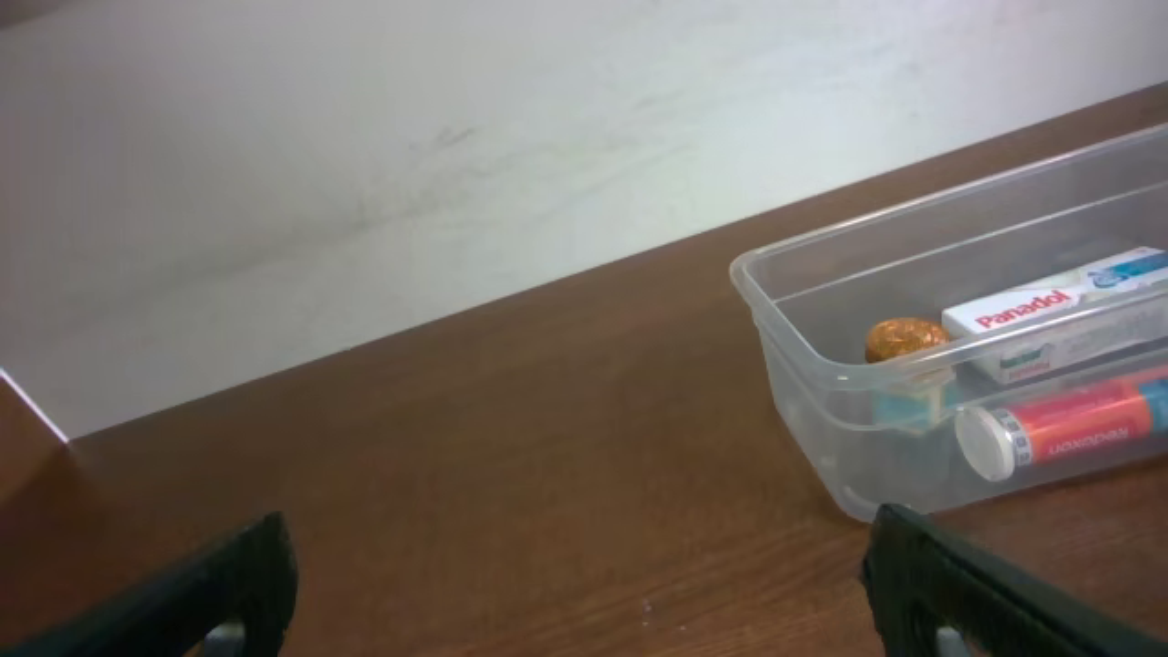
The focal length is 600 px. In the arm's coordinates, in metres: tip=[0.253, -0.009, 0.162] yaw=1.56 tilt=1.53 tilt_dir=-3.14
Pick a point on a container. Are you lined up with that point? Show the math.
Container: at (1032, 221)
Going straight down, the gripper lands: below the image
Error right in the image: about 0.243 m
Error up in the image: about 0.268 m
Image right, in the arm's axes = (cos(yaw), sin(yaw)) = (cos(1.56), sin(1.56)) = (0.011, 1.000)
Image up, in the arm's axes = (-sin(yaw), cos(yaw)) = (-1.000, 0.011)
Move = error right * image right + error up * image up = 0.243 * (0.011, 1.000) + 0.268 * (-1.000, 0.011) = (-0.265, 0.246) m
New position = tip + move = (0.253, -0.009) + (-0.265, 0.246) = (-0.012, 0.237) m
Distance to move = sqrt((-0.265)^2 + 0.246^2) = 0.362 m
Lined up (within 0.02 m)? 0.362 >= 0.02, so no
